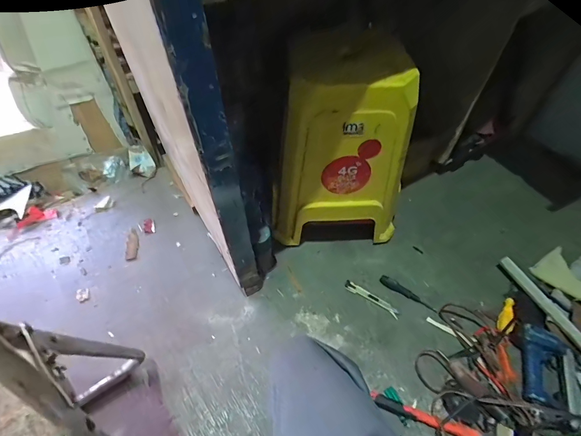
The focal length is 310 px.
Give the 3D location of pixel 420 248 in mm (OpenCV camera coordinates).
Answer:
(387, 91, 930)

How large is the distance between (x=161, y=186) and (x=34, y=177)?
50.7 centimetres

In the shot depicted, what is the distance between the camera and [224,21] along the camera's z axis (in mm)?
654

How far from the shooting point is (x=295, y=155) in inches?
27.51

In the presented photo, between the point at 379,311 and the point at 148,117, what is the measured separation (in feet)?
2.93

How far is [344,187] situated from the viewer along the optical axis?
0.76 m

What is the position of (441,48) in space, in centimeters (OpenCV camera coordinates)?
(46.0, -51.5, 95.0)

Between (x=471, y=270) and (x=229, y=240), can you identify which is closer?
(x=229, y=240)

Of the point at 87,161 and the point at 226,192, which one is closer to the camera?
the point at 226,192

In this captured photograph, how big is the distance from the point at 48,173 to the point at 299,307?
1060 mm

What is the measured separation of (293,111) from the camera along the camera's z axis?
0.64 m

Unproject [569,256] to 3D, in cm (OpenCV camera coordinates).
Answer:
(86.9, 12.0, 97.1)

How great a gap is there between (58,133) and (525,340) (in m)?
1.53

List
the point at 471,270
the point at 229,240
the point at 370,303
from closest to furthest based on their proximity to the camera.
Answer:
the point at 229,240 < the point at 370,303 < the point at 471,270

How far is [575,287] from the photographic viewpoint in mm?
847

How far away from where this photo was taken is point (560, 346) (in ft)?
2.47

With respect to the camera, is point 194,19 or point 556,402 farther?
point 556,402

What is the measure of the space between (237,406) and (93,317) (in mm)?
432

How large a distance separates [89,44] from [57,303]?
0.79 metres

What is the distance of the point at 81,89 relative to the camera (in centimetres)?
103.9

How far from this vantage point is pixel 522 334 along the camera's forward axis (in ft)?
2.52

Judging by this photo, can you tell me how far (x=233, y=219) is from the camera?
1.927 feet

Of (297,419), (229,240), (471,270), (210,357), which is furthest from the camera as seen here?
(471,270)
